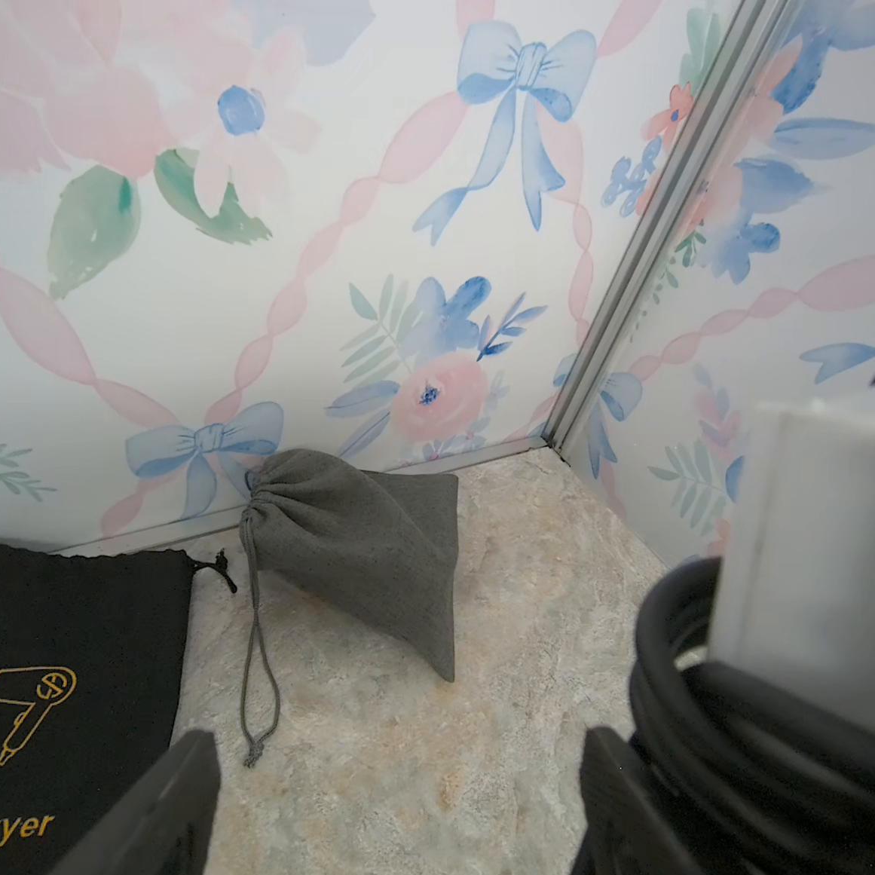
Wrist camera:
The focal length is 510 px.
### If the gripper were to line up with the black pouch at (7,705), would it shift left or right?
Left

### How far ahead of your fingertips is the grey pouch at (366,549), counting only the way the gripper faces (m)?
About 0.277 meters

### How deep is the black pouch at (7,705) relative to the fingertips, in the gripper's pointing direction (m)?
About 0.175 meters

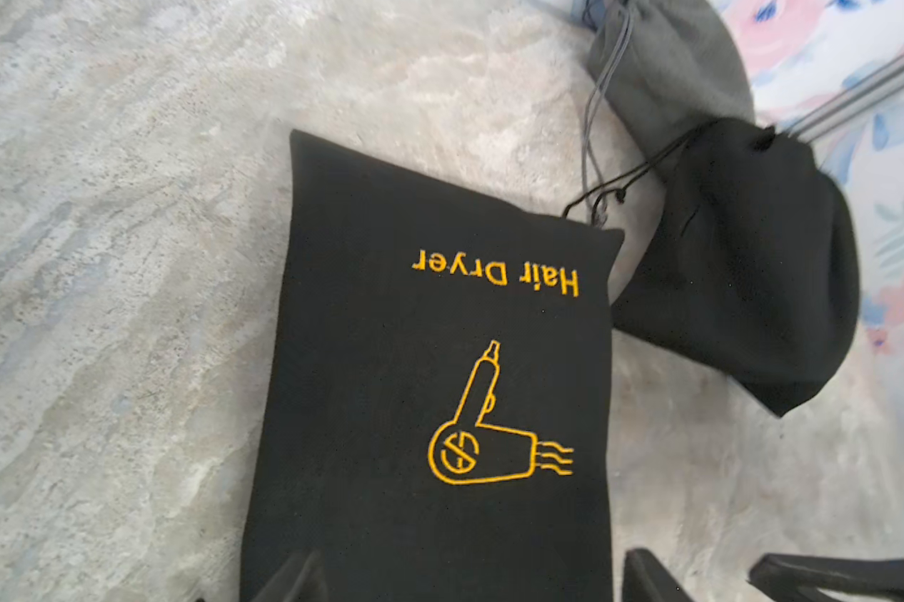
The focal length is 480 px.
### If the gripper were to line up with the bulging black pouch at (757,262), would it shift left or right?
Right

### How far ahead of your fingertips is the bulging black pouch at (757,262), counting only the way the gripper faces (m)?
About 0.250 meters

### How deep is the grey drawstring pouch at (668,55) relative to the fingertips, in the gripper's pointing direction (m)?
About 0.381 meters

